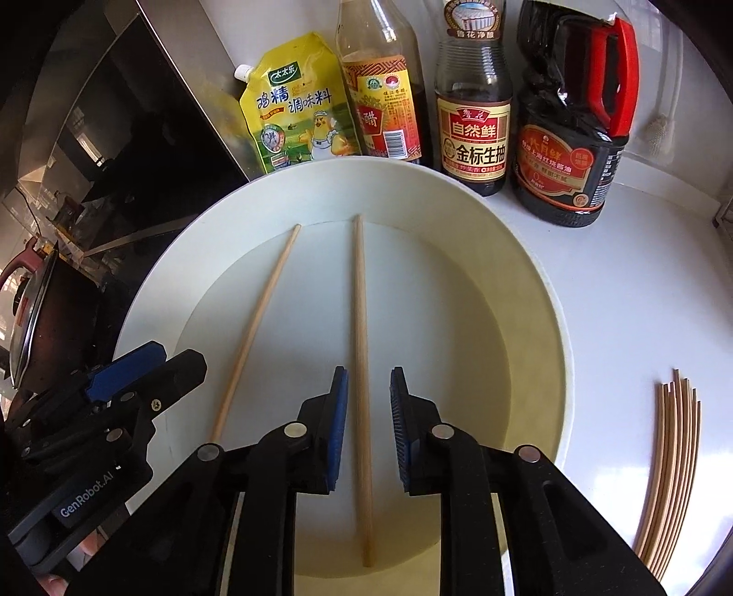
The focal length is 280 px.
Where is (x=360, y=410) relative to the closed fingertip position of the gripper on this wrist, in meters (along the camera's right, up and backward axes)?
(-0.006, -0.018, -0.022)

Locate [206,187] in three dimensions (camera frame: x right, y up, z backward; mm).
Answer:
(-201, 155, -284)

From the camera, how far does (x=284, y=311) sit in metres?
0.20

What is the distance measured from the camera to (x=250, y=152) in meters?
0.27

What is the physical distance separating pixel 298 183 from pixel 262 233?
58 mm

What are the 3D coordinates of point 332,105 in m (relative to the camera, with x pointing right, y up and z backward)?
(-0.036, 0.209, -0.227)

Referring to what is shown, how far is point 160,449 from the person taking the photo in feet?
0.52

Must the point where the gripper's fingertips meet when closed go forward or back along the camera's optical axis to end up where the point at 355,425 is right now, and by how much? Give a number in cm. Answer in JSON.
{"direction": "forward", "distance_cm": 2.2}

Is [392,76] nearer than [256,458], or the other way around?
[256,458]

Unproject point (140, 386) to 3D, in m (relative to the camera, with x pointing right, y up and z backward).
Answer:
(-0.095, -0.031, -0.086)

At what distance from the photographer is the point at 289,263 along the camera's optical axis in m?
0.22

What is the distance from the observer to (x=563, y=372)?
0.09 m

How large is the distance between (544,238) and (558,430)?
0.18 meters

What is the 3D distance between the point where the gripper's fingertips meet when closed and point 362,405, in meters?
0.03

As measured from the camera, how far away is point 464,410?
0.464 ft

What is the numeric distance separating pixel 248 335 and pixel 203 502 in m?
0.15

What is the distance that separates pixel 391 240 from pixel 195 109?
0.776 feet

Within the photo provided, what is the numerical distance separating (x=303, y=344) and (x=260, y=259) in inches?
3.71

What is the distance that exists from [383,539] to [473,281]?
16.4cm

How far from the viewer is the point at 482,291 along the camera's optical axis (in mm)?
167

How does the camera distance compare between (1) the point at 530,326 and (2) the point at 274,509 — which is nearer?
(2) the point at 274,509

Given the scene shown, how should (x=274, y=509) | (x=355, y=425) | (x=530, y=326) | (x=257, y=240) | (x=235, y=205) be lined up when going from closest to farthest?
(x=274, y=509), (x=530, y=326), (x=355, y=425), (x=235, y=205), (x=257, y=240)

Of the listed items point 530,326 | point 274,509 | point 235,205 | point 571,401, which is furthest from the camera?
point 235,205

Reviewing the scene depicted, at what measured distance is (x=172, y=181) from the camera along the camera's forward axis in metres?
0.28

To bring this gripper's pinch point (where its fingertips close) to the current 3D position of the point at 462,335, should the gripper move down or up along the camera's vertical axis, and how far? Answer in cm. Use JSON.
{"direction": "up", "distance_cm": 2.3}

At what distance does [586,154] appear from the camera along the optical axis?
0.432ft
